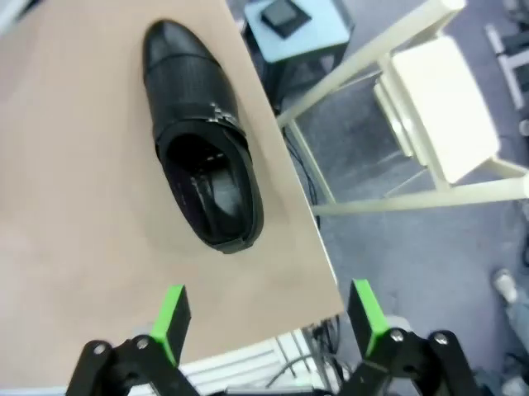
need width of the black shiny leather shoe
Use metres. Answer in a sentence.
To grasp the black shiny leather shoe, the gripper must open about 0.077 m.
